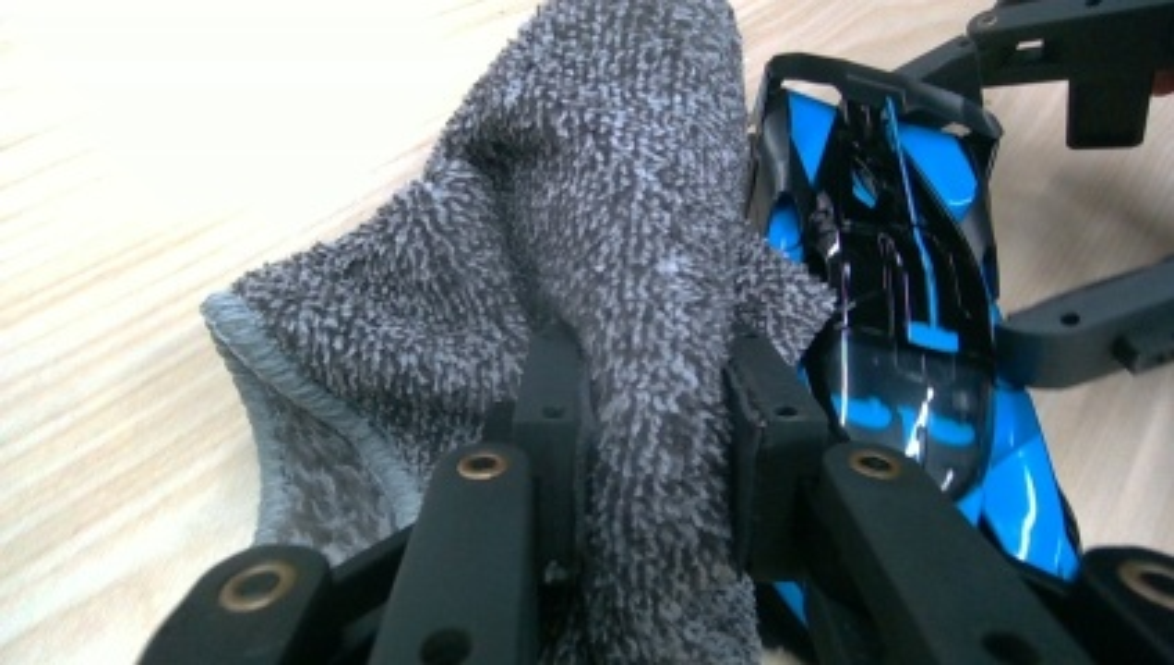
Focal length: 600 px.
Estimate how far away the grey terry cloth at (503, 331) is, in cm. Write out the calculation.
Physical size ≈ 9.9 cm
Edge pixels: (211, 331), (815, 331)
Size in the image = 815 − 211 = 604 px
Distance = focal length × physical size / size in the image = 600 × 9.9 / 604 = 9.8 cm
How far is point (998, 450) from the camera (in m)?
0.12
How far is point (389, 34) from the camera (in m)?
0.19
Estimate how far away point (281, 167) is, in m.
0.16
